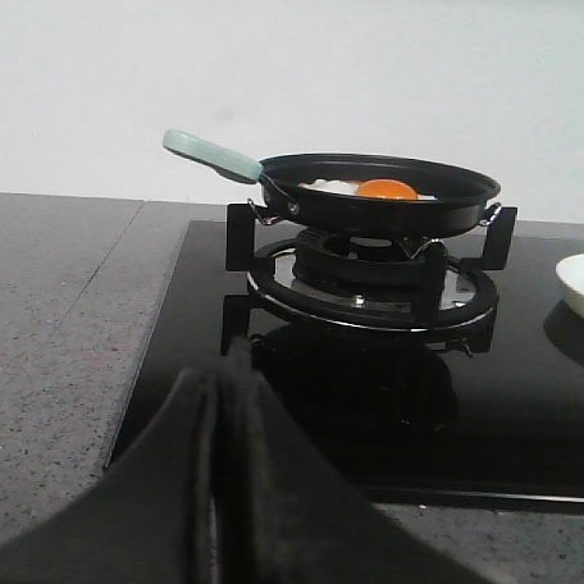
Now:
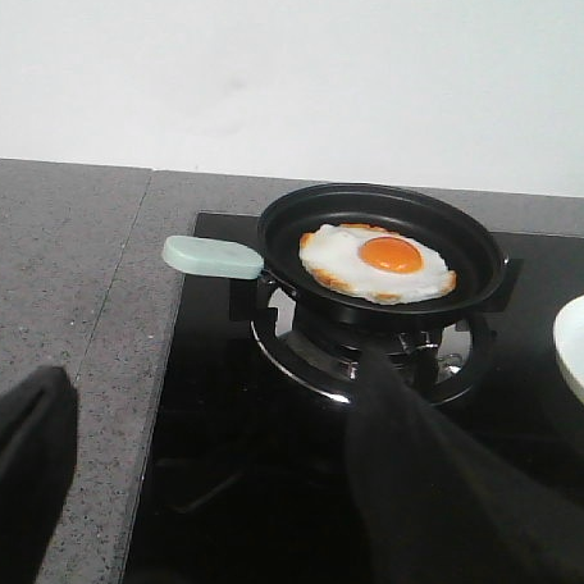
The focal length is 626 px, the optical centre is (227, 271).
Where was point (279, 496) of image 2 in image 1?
[289, 386]
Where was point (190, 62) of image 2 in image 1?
[182, 92]
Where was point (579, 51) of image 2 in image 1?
[540, 78]
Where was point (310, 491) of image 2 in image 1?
[322, 384]
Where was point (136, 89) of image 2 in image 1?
[131, 119]
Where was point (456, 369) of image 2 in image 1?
[462, 304]
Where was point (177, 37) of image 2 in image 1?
[170, 69]
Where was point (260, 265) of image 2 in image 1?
[260, 164]
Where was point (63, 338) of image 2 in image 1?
[52, 292]
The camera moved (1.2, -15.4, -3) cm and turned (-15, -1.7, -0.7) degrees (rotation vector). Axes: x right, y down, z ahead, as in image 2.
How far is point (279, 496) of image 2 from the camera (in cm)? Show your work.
In image 1: (289, 386)
Lens distortion: small
Without the rotation = (289, 386) rotated by (15, 1.7, 0.7) degrees = (307, 222)
Disparity in y = 222 − 496 = -274 px
Pixels from centre = 222 − 271 = -49 px
Depth = (focal length × move down − pixels from centre × move ahead) ÷ disparity = (626 × (-15.4) − (-49) × (-3)) ÷ (-274) = (-9640.4 − 147) ÷ (-274) = -9787.4 ÷ (-274) = 35.7 cm
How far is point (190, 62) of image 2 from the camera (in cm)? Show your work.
In image 1: (182, 92)
Lens distortion: small
Without the rotation = (182, 92) rotated by (15, 1.7, 0.7) degrees = (200, -104)
Disparity in y = -104 − 62 = -166 px
Pixels from centre = -104 − 271 = -375 px
Depth = (focal length × move down − pixels from centre × move ahead) ÷ disparity = (626 × (-15.4) − (-375) × (-3)) ÷ (-166) = (-9640.4 − 1125) ÷ (-166) = -10765.4 ÷ (-166) = 64.9 cm
